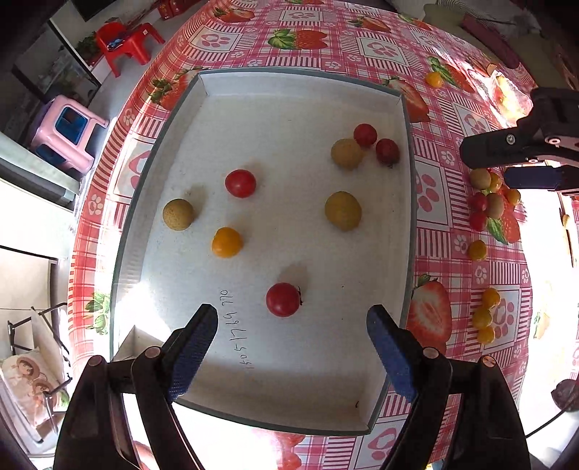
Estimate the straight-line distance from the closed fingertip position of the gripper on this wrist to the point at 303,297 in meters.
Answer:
0.027

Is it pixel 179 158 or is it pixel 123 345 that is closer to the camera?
pixel 123 345

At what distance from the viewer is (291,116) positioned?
0.603 ft

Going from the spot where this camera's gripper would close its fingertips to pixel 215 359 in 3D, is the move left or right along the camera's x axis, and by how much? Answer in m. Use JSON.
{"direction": "left", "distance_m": 0.058}

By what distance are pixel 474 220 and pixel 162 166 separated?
288 millimetres

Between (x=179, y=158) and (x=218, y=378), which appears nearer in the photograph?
(x=218, y=378)

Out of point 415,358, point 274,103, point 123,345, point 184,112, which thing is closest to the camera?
point 415,358

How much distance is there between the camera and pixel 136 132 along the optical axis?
0.162 metres

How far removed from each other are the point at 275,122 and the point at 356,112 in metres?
0.080

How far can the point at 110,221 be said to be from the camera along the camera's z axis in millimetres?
152

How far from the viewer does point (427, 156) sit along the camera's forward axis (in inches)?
7.01

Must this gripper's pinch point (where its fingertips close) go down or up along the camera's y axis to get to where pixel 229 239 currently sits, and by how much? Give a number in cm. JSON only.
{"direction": "up", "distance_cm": 4.0}

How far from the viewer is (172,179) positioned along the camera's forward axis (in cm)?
17.5

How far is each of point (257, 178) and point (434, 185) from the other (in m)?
0.162

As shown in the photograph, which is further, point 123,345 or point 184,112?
point 184,112

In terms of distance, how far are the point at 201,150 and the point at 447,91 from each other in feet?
1.078

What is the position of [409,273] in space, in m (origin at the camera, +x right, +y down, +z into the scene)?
(0.076, 0.017, 0.130)

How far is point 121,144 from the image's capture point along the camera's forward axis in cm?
15.0

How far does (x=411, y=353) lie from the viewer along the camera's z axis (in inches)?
2.63

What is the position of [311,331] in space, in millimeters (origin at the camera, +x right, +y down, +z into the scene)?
(14, 61, 152)

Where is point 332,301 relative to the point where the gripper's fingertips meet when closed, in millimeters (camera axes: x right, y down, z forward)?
(30, 5, 25)

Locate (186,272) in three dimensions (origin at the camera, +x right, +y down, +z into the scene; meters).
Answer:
(-0.082, 0.020, 0.160)

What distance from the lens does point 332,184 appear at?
170mm

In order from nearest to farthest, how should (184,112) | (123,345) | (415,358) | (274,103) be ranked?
1. (415,358)
2. (123,345)
3. (184,112)
4. (274,103)

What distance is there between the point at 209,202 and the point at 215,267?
0.173ft

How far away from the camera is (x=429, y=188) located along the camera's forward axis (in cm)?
17.2

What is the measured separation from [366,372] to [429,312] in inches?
2.81
